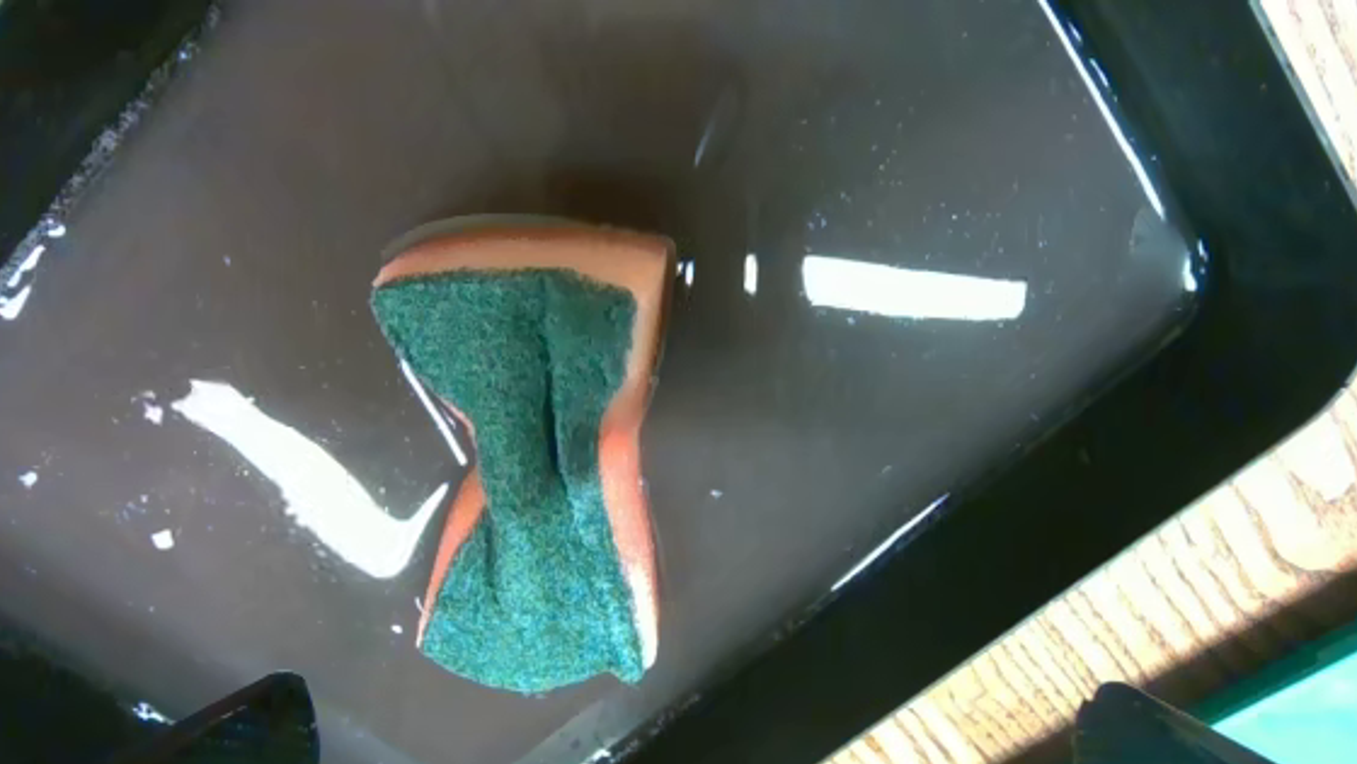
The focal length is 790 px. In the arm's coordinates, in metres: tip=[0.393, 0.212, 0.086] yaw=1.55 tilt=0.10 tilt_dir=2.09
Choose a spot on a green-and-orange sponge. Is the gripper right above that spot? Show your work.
Green-and-orange sponge: at (527, 474)
Spot straight below the gripper: (662, 435)
Gap right in the picture ≈ -0.026 m
Gap up in the picture ≈ 0.005 m, after correcting for the viewing angle (in raw pixels, the point is below the landing spot)
Picture right, in the arm's axes = (cos(yaw), sin(yaw)) = (cos(1.55), sin(1.55)) = (0.021, 1.000)
Picture up, in the arm's axes = (-sin(yaw), cos(yaw)) = (-1.000, 0.021)
Move = gap right × picture right + gap up × picture up = -0.026 × (0.021, 1.000) + 0.005 × (-1.000, 0.021) = (-0.006, -0.026) m
New position = tip + move = (0.393, 0.212) + (-0.006, -0.026) = (0.387, 0.186) m
Length of the move = √((-0.006)² + (-0.026)²) = 0.027 m
Lined up (within 0.02 m)? 0.027 ≥ 0.02, so no
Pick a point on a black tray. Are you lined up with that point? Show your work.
Black tray: at (1241, 268)
Spot straight below the gripper: (662, 435)
Gap right in the picture ≈ 0.114 m
Gap up in the picture ≈ 0.040 m
Picture right, in the arm's axes = (cos(yaw), sin(yaw)) = (cos(1.55), sin(1.55)) = (0.021, 1.000)
Picture up, in the arm's axes = (-sin(yaw), cos(yaw)) = (-1.000, 0.021)
Move = gap right × picture right + gap up × picture up = 0.114 × (0.021, 1.000) + 0.040 × (-1.000, 0.021) = (-0.038, 0.115) m
New position = tip + move = (0.393, 0.212) + (-0.038, 0.115) = (0.355, 0.327) m
Length of the move = √((-0.038)² + 0.115²) = 0.121 m
Lined up (within 0.02 m)? 0.121 ≥ 0.02, so no
